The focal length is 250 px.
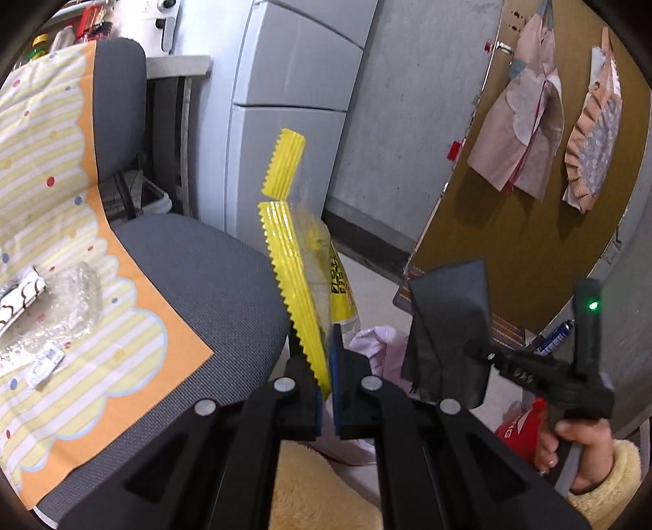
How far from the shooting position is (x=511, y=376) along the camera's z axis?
15.0 cm

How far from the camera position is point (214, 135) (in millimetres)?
517

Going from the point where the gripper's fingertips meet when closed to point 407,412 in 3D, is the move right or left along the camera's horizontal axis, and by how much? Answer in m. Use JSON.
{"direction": "right", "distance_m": 0.025}

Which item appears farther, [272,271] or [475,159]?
[475,159]

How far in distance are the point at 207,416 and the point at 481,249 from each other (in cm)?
102.0

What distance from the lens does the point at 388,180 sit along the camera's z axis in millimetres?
947

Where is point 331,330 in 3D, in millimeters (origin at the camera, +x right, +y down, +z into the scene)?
(3, 24, 108)

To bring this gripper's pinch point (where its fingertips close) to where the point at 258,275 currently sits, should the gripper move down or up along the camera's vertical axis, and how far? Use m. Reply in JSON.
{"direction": "up", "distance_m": 0.034}

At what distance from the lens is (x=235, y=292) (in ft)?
0.814

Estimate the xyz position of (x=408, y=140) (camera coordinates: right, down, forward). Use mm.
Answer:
(318, -512, 818)

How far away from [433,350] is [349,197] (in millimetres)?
915

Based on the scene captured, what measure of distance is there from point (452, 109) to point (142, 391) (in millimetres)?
1054

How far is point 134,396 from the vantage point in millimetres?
141

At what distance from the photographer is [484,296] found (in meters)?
0.240

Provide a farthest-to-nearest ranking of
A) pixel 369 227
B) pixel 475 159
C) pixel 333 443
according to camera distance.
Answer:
pixel 369 227 > pixel 475 159 > pixel 333 443

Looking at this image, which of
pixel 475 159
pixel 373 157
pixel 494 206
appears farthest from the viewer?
pixel 373 157

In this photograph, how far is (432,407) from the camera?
68 millimetres

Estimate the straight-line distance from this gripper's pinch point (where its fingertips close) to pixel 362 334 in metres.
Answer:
0.371

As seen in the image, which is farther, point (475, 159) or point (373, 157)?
point (373, 157)

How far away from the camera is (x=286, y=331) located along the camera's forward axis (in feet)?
0.802

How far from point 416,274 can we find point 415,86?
0.801 metres

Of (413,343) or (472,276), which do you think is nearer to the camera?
(472,276)

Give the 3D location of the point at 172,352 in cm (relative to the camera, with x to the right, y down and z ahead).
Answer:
(-13.3, 6.7, 18.2)

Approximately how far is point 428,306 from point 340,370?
8.43 inches

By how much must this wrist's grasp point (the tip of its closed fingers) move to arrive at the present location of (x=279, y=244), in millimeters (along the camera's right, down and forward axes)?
(-16, -46, -45)

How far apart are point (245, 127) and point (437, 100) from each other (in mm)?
692

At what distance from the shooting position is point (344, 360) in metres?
0.095
